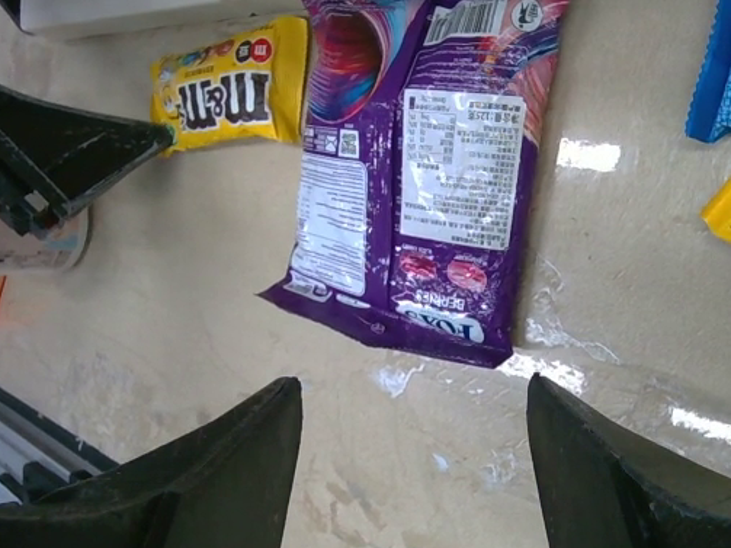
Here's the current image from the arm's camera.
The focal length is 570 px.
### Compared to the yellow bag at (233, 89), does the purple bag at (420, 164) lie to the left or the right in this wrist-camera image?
Right

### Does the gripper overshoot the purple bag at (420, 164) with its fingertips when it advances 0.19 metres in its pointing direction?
Yes

